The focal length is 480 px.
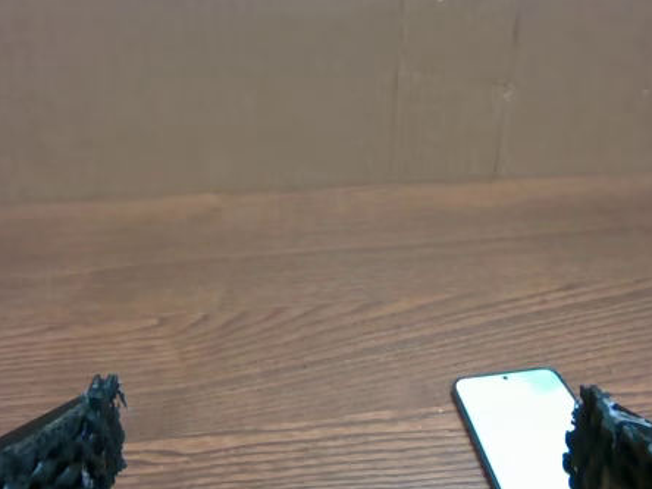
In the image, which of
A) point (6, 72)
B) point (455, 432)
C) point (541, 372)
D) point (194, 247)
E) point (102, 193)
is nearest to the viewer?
point (455, 432)

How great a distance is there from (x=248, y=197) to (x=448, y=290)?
29.7cm

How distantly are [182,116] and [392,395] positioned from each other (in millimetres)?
419

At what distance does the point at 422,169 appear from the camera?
634 mm

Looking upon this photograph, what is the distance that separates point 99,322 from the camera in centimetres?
39.7

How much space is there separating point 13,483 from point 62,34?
0.574m

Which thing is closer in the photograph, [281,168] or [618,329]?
[618,329]

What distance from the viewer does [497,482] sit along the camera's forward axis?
0.256 metres

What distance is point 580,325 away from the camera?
1.228ft

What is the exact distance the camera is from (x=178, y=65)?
1.797ft

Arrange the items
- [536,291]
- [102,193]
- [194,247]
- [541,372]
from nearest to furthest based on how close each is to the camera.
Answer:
1. [541,372]
2. [536,291]
3. [194,247]
4. [102,193]

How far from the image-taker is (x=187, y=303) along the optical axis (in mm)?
416

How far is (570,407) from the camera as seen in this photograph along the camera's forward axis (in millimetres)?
296

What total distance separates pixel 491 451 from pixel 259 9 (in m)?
0.488

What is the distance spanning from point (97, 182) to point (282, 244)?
26.7 cm

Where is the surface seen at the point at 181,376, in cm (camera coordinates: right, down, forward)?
(-10.2, 9.3, 34.1)

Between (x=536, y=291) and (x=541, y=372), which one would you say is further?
(x=536, y=291)

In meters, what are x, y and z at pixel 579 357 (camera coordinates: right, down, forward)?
(0.189, 0.084, 0.343)

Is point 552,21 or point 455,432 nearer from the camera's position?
point 455,432

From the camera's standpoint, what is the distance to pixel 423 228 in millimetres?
525

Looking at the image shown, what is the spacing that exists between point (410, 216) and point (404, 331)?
0.205 meters

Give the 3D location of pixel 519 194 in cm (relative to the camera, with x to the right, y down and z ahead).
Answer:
(24.8, -6.4, 59.8)

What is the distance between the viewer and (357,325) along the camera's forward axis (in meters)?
0.385
